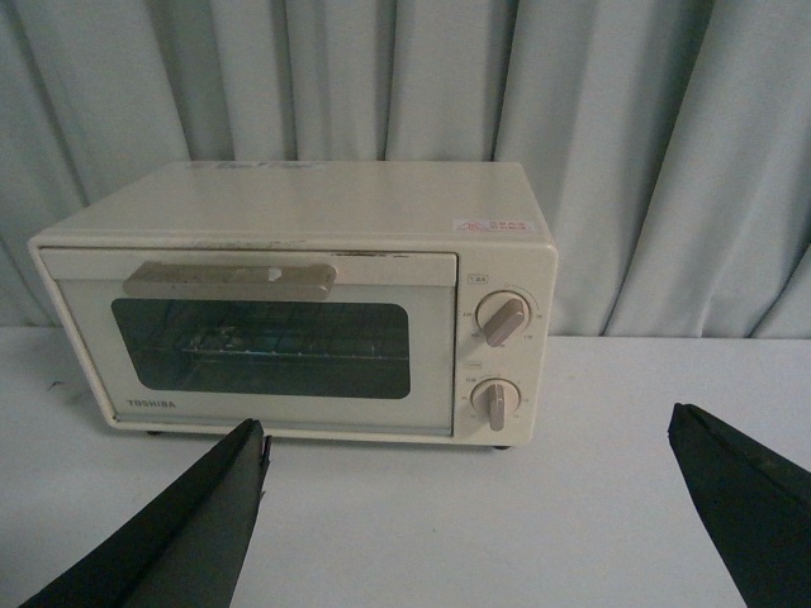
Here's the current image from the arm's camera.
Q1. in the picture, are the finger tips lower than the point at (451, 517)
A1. no

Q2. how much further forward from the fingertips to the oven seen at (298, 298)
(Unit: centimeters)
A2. 20.0cm

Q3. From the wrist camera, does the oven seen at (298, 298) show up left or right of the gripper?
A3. left

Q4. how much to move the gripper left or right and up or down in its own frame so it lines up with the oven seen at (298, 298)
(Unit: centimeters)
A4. left 7.6cm; down 8.2cm

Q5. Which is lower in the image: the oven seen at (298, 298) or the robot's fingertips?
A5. the robot's fingertips

